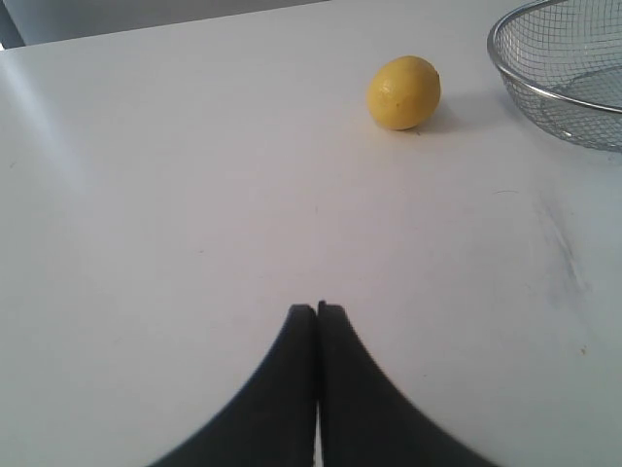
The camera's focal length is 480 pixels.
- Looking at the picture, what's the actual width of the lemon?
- approx. 5.9 cm
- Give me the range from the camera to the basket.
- approx. 36.4 cm
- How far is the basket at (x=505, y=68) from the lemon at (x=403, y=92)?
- approx. 7.7 cm
